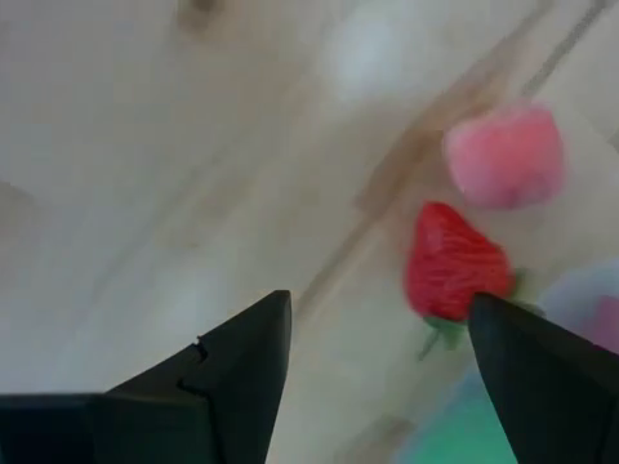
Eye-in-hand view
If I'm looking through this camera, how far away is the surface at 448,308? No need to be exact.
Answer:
I'd say 11cm.
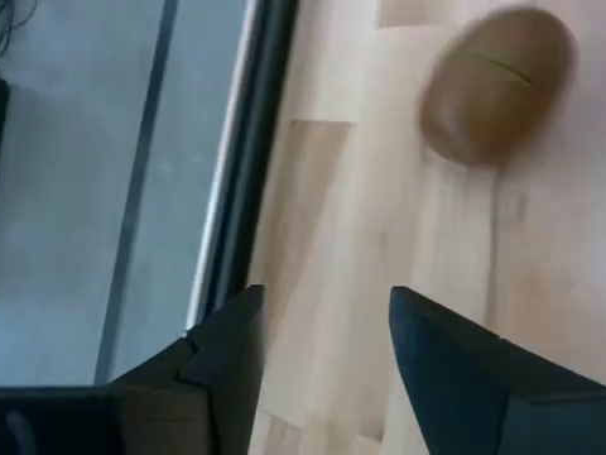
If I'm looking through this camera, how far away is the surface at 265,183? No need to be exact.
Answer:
I'd say 25cm.
